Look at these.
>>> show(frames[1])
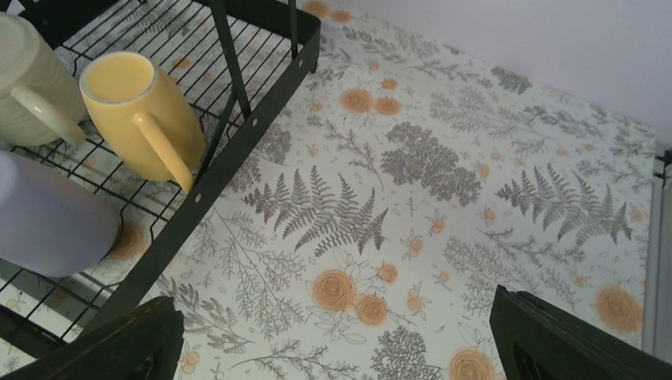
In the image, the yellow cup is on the left.
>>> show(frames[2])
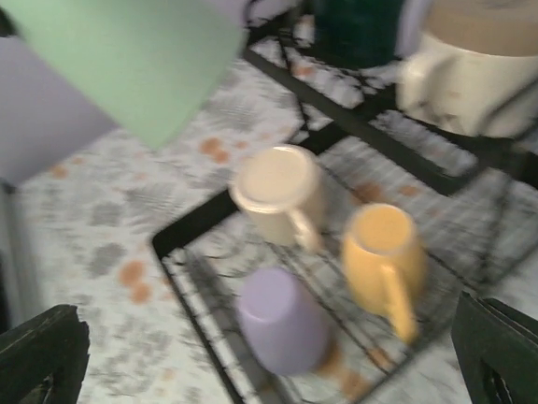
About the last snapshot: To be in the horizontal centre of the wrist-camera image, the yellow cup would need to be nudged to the left.
